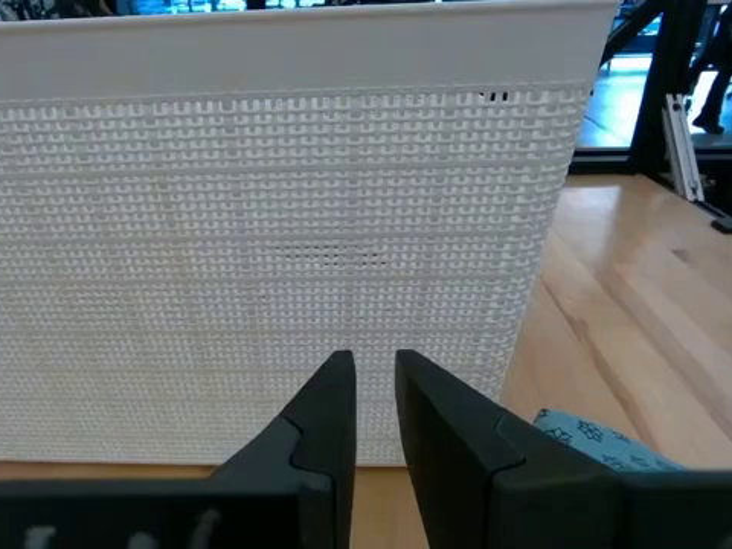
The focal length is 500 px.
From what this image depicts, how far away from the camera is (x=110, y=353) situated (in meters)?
0.21

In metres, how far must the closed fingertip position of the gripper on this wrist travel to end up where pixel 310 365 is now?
0.11

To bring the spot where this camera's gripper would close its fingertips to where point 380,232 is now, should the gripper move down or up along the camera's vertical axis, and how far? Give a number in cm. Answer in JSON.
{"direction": "up", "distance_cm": 3.6}

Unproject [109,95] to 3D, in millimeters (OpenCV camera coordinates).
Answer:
(-83, -58, 153)

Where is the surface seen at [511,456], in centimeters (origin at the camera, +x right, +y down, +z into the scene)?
(1.8, 2.3, 6.3)

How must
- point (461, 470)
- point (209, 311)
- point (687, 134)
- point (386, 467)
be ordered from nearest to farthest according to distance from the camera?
point (461, 470), point (209, 311), point (386, 467), point (687, 134)

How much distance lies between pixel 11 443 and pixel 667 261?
0.56 m

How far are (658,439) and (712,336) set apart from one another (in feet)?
0.45

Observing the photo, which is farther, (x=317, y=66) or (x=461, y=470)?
(x=317, y=66)

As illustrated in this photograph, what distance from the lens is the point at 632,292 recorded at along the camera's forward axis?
45.1 cm

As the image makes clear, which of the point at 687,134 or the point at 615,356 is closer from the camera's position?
the point at 615,356

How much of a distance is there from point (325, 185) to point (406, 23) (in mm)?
56

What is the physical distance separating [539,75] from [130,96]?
130mm

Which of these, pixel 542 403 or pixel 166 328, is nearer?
pixel 166 328

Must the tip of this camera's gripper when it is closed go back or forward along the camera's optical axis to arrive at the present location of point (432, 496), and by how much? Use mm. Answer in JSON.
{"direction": "back", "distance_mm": 28}

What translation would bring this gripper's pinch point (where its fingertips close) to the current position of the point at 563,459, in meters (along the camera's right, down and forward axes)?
(0.023, 0.002, -0.048)

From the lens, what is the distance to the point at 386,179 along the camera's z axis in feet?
0.56

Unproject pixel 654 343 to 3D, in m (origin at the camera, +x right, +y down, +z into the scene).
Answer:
(0.212, 0.051, 0.381)

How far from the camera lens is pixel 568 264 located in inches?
19.65

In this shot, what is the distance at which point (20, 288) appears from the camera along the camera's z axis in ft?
0.63

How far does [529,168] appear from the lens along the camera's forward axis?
17.3 centimetres

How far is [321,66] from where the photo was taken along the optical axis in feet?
0.50

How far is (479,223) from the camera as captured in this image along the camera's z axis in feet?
0.60

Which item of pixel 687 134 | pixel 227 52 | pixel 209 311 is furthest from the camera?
pixel 687 134

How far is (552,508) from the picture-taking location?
0.154 ft

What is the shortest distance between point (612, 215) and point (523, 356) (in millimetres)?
337

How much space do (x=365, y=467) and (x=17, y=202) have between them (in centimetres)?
21.1
